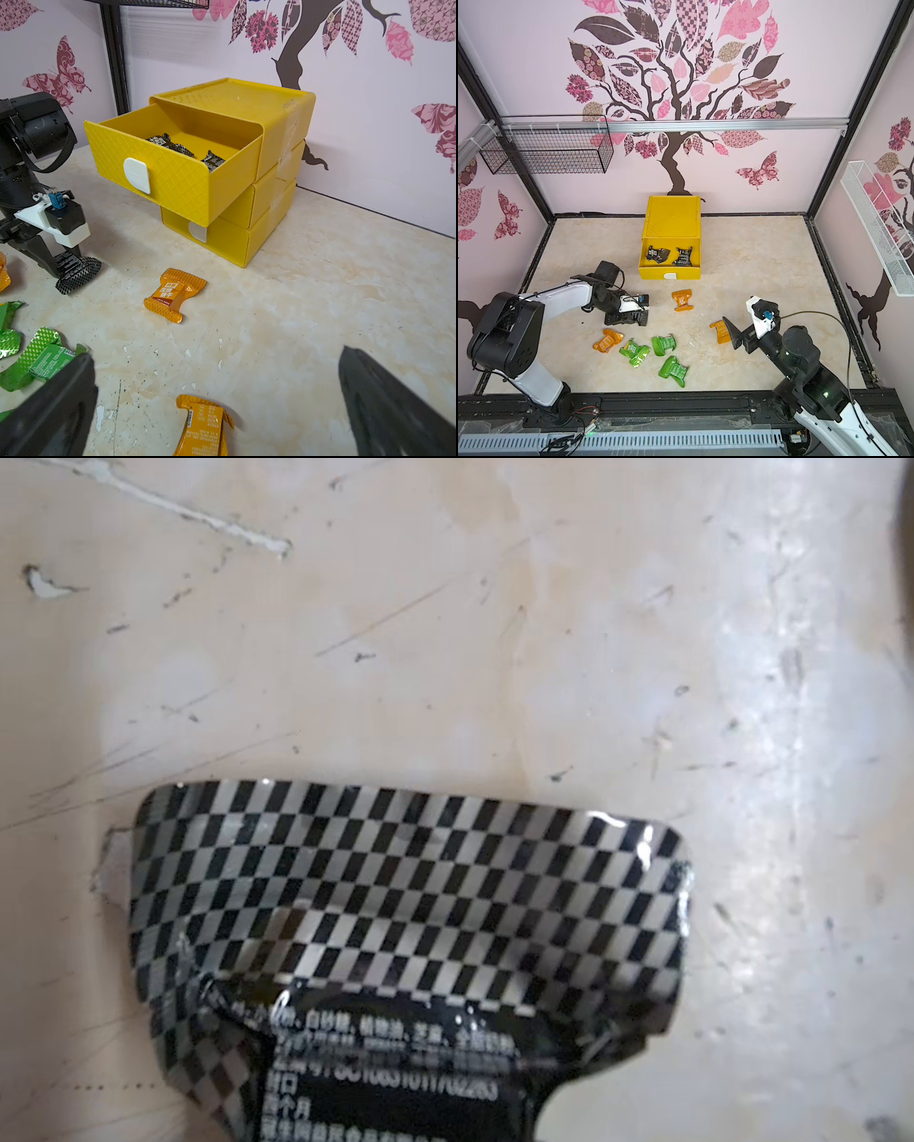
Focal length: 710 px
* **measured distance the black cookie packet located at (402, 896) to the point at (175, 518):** 5.7 cm
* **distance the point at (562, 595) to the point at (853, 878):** 5.3 cm
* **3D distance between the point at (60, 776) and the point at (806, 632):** 10.3 cm
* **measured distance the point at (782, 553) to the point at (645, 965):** 5.5 cm
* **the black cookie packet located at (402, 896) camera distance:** 8.8 cm
